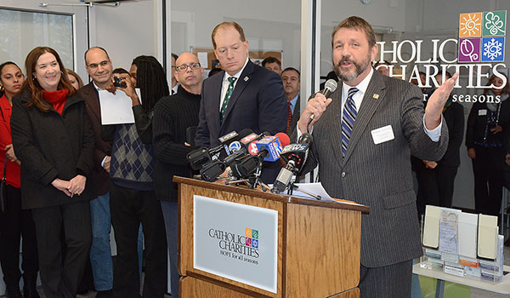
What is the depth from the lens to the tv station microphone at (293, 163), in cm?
198.4
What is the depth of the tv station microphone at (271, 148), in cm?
208.8
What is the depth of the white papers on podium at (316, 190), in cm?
199.0
